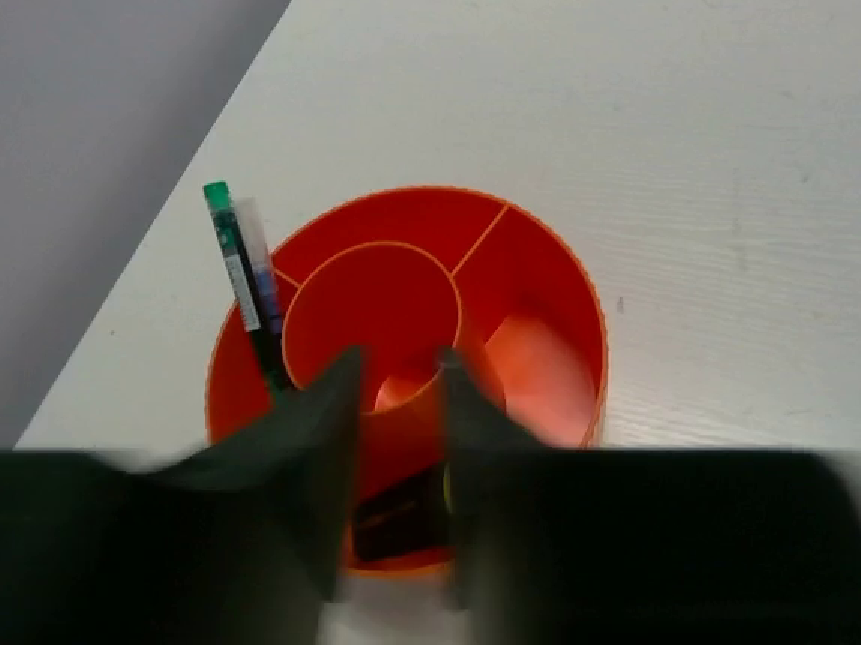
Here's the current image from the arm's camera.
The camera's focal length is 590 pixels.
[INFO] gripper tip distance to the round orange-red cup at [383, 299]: 8.5 centimeters
